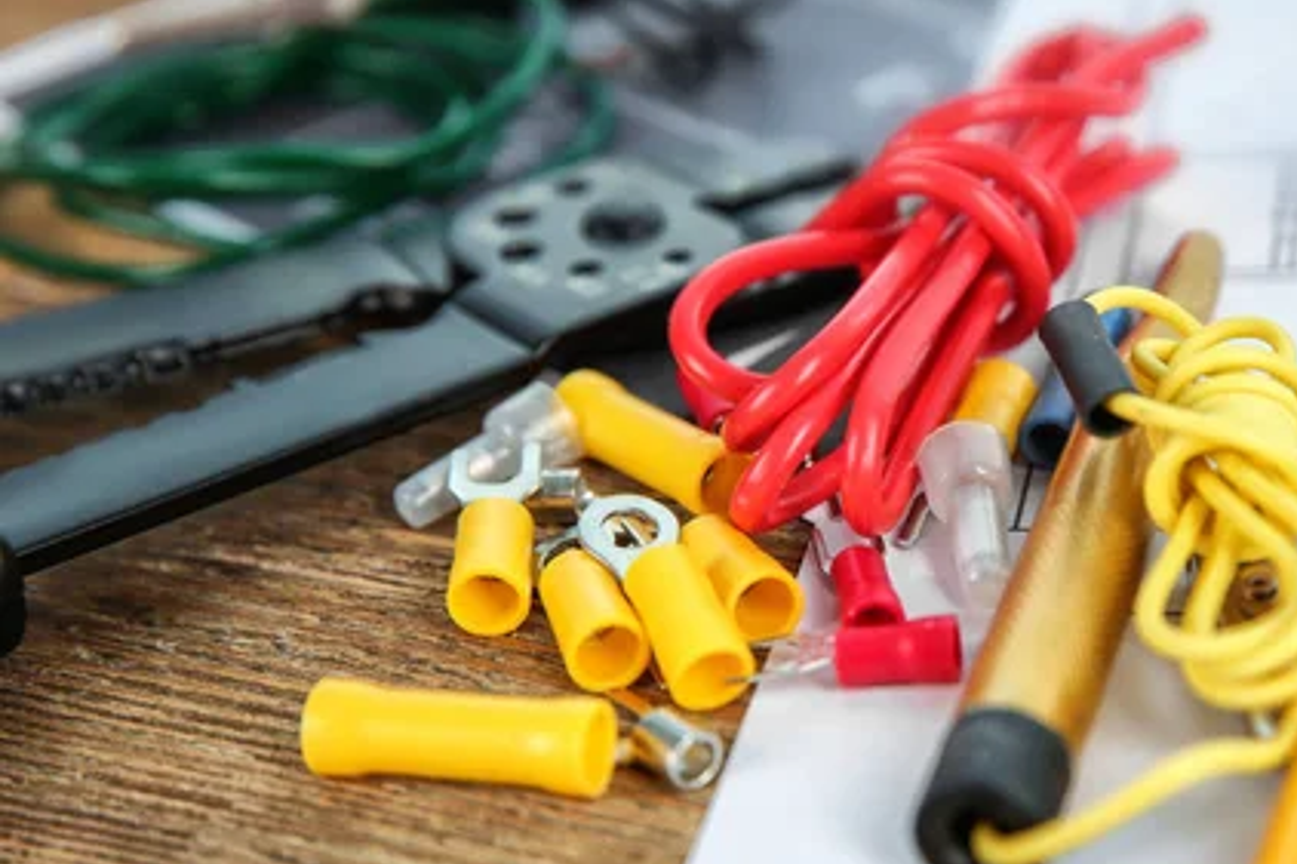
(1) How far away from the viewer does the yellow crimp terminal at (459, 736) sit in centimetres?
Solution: 25.7 centimetres.
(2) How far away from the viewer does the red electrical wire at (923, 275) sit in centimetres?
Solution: 29.2 centimetres.
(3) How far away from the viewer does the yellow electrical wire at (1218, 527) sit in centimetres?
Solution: 25.7 centimetres.
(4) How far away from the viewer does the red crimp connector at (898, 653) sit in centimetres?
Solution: 26.3 centimetres.
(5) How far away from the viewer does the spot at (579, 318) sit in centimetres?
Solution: 30.7 centimetres.
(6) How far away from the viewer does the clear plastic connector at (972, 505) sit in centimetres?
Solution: 27.5 centimetres.
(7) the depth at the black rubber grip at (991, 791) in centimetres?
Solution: 23.8 centimetres.
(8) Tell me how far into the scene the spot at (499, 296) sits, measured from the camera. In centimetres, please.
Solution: 31.1 centimetres.
